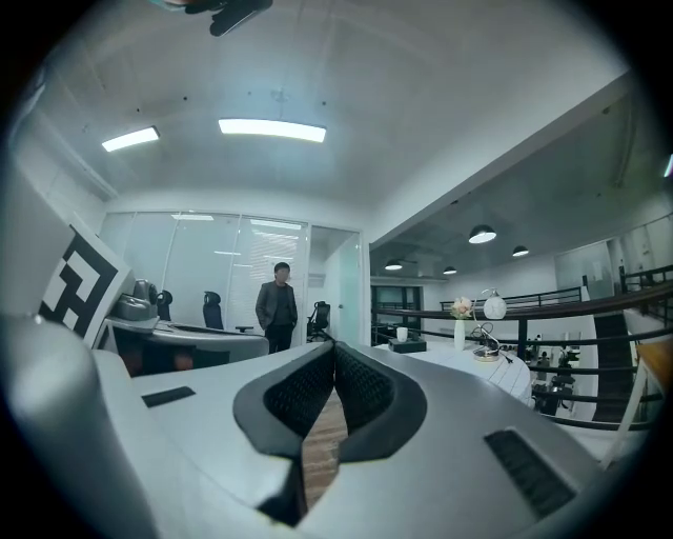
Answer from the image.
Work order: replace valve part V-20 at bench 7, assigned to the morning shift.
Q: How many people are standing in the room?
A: There is one person standing in the room.
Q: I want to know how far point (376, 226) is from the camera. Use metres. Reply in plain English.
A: I'd estimate 2.59 m.
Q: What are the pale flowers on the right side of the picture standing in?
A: The flowers are in a white vase.
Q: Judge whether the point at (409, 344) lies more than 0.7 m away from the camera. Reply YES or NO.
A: YES.
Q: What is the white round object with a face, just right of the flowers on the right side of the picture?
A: a white clock
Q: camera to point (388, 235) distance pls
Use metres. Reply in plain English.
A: That's 2.35 m.
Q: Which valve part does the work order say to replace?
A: The work order says to replace valve part V-20.
